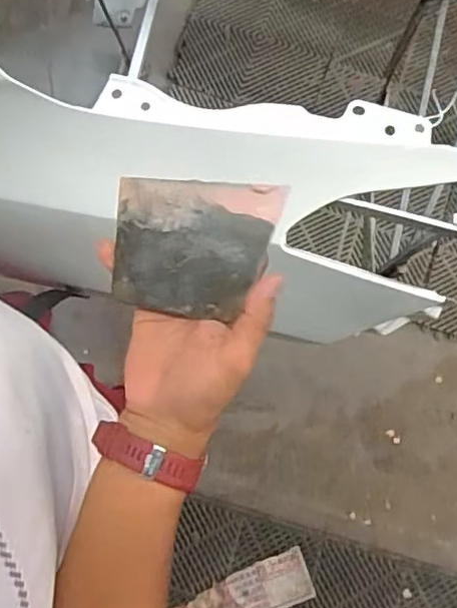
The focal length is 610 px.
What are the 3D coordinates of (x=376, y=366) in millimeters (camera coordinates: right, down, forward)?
(364, 148, 1508)

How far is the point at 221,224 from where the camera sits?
16.92 inches

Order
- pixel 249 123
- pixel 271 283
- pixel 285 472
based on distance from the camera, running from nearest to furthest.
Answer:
pixel 271 283 → pixel 249 123 → pixel 285 472

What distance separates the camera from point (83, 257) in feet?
2.234

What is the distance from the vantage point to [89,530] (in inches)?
16.11

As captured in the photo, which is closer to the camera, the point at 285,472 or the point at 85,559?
the point at 85,559

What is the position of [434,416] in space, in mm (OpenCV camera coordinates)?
(505, 270, 1511)

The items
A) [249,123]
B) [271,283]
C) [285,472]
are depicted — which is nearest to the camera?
[271,283]

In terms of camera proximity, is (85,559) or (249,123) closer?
(85,559)

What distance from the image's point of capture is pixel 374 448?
1493mm

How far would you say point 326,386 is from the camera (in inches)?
59.11

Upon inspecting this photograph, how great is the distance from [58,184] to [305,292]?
0.276 metres

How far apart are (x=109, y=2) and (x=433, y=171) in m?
1.077

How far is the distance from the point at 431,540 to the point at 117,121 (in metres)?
1.312

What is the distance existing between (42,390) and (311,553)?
1.149 metres

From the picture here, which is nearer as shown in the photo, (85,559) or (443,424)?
(85,559)

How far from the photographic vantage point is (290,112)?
1.788 feet

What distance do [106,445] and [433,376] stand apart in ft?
4.085

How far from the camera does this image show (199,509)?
1.462 m

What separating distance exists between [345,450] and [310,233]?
3.317ft

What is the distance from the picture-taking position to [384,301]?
640 mm

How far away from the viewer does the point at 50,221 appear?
2.085 ft

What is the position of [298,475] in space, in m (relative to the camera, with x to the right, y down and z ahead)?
(0.166, 0.403, 1.481)
